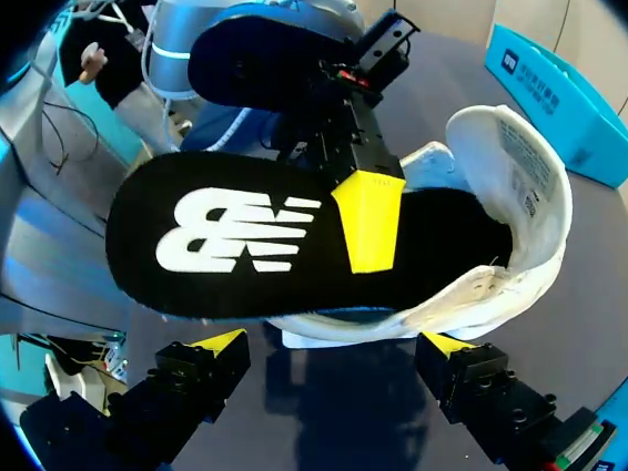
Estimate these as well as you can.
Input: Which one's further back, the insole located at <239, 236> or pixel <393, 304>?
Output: Looks like pixel <393, 304>.
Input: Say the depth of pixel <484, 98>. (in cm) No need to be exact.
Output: It's 29 centimeters away.
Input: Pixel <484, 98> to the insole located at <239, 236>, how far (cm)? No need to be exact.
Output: approx 48 centimeters
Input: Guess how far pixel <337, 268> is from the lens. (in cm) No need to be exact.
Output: 9 centimeters or so.
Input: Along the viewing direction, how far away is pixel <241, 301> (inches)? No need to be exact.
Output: Maybe 3 inches.
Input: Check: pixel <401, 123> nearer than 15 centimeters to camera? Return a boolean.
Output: False
